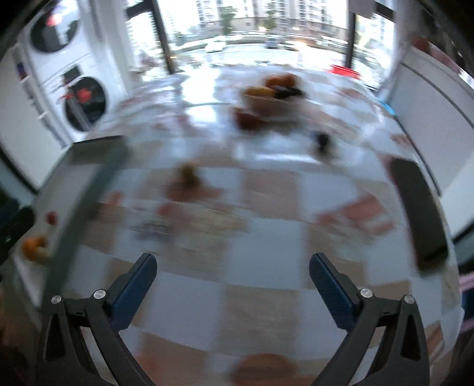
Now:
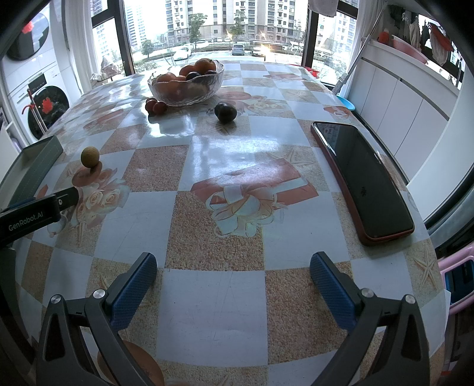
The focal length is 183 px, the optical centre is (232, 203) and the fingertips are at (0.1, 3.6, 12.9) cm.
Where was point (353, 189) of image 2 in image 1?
[416, 224]
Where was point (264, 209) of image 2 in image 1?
[365, 239]
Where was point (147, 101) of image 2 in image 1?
[239, 114]
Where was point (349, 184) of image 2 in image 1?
[415, 220]
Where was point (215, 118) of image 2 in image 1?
[310, 142]
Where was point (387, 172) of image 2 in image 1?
[437, 208]
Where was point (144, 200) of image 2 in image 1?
[271, 227]
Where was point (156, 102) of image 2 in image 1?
[251, 116]
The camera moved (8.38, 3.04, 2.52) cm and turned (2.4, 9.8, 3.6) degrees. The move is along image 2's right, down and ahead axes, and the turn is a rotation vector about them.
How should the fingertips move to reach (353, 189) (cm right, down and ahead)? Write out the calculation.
Match in image 1: (416, 224)
Lens distortion: too large to triangulate
Depth ≈ 13.5 cm
Right of the camera ≈ 10.7 cm
Down from the camera ≈ -1.2 cm
Offset = (right, down, depth) - fingertips = (10.7, -1.2, 13.5) - (0.1, 3.6, 12.9) = (10.6, -4.8, 0.6) cm
Would the fingertips close on that exact spot? no
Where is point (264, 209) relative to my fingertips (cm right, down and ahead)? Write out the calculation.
Match in image 1: (365, 239)
Lens distortion: too large to triangulate
Depth ≈ 13.7 cm
Right of the camera = (x - centre x) × depth / focal length = (264 - 232) × 13.7 / 183 = 2.4 cm
Down from the camera = (y - centre y) × depth / focal length = (209 - 203) × 13.7 / 183 = 0.4 cm
Offset = (right, down, depth) - fingertips = (2.4, 0.4, 13.7) - (0.1, 3.6, 12.9) = (2.3, -3.2, 0.8) cm
Would the fingertips close on that exact spot? no
